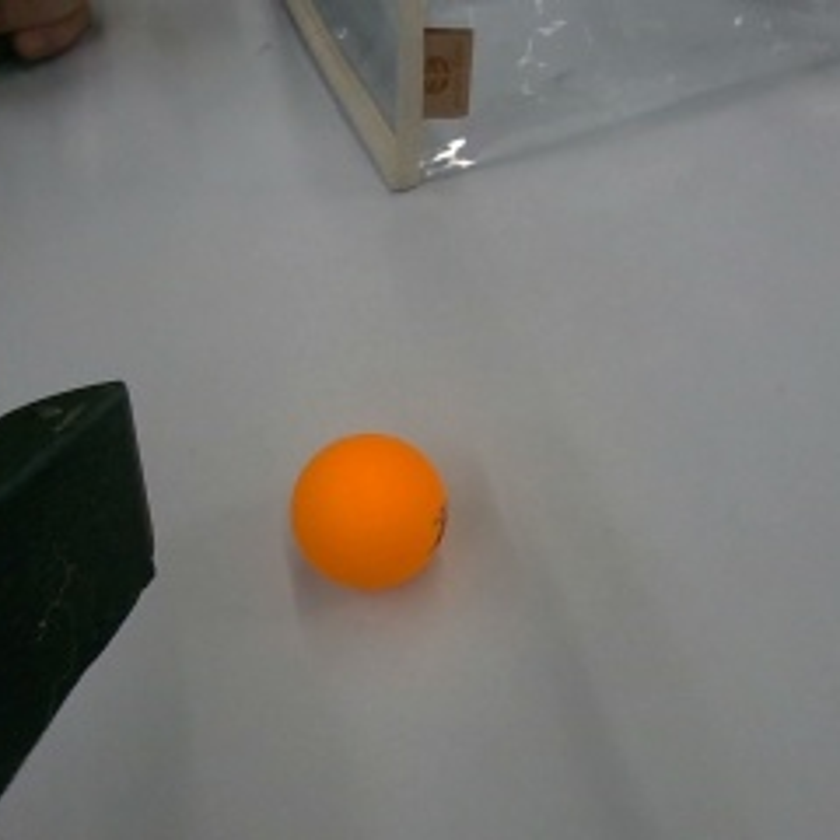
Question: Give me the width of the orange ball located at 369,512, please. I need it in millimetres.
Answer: About 39 mm

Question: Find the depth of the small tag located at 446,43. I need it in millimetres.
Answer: About 257 mm

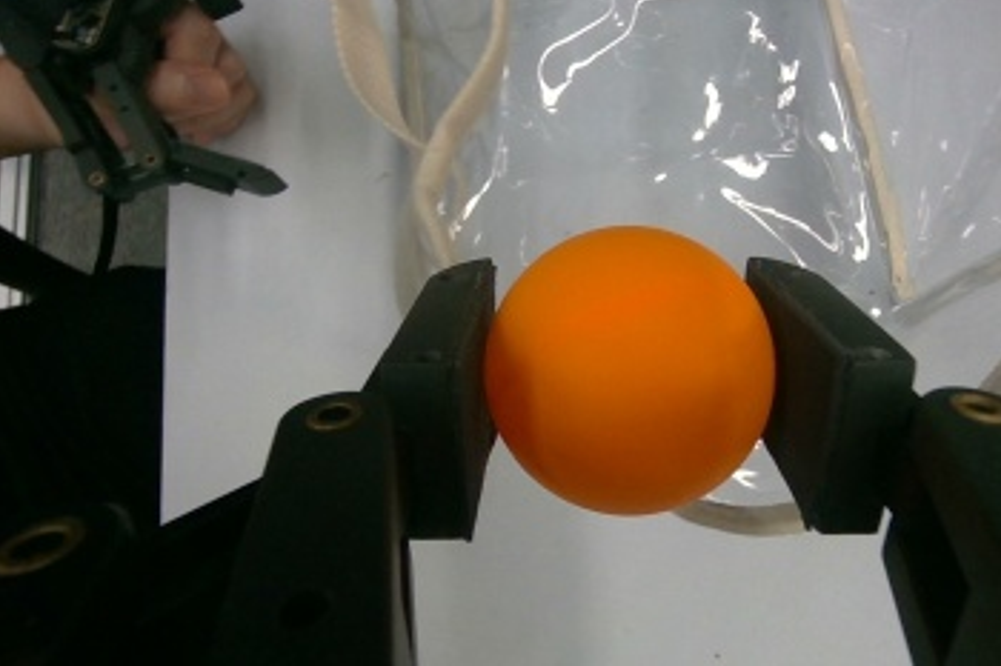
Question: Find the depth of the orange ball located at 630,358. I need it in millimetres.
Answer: About 86 mm

